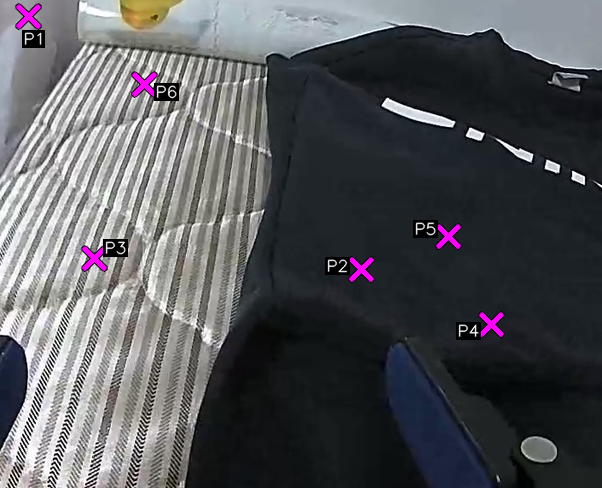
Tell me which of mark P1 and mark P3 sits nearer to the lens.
mark P3

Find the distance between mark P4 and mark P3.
about 208 mm

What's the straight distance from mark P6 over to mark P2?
about 219 mm

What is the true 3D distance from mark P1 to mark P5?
about 363 mm

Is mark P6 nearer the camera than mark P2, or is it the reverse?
mark P2

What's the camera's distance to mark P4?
about 259 mm

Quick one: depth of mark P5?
about 294 mm

